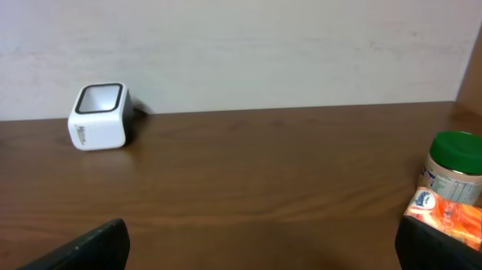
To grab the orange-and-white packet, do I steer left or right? Right
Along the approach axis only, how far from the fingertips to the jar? 0.200m
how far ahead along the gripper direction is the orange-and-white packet 0.164m
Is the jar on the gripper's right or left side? Right
